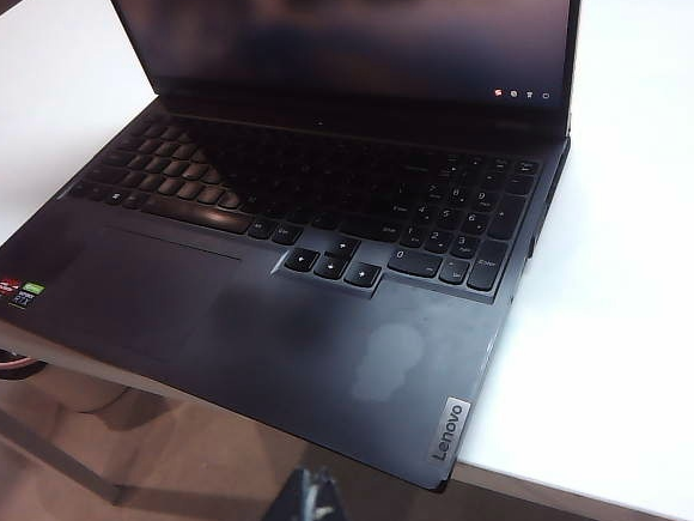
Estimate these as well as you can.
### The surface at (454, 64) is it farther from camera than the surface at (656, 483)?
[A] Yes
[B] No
A

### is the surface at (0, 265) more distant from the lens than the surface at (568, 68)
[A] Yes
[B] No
A

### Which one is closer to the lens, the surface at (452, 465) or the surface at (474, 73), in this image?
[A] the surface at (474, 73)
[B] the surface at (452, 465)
B

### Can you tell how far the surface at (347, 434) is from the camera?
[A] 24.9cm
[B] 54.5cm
A

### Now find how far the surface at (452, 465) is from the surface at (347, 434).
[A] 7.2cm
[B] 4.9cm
B

